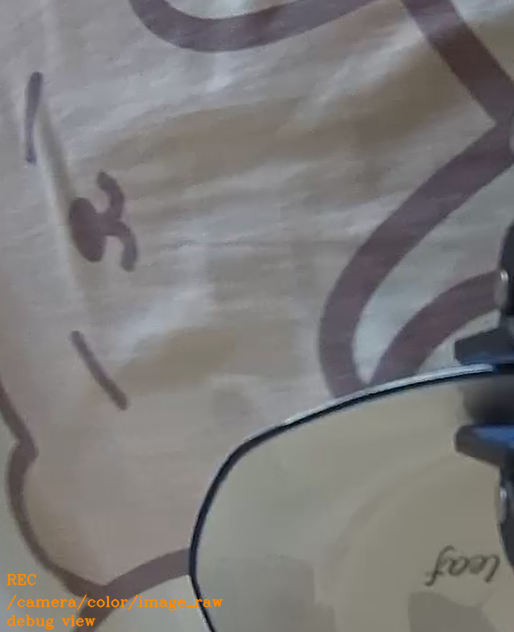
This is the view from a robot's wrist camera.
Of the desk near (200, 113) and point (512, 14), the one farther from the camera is the desk near (200, 113).
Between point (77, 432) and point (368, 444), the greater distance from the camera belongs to point (77, 432).
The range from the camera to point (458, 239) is 7.5 inches.
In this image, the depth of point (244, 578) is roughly 7.0 inches.
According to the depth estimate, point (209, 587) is 6.9 inches from the camera.
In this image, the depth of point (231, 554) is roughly 6.8 inches.
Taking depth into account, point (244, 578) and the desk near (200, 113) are 5.6 inches apart.
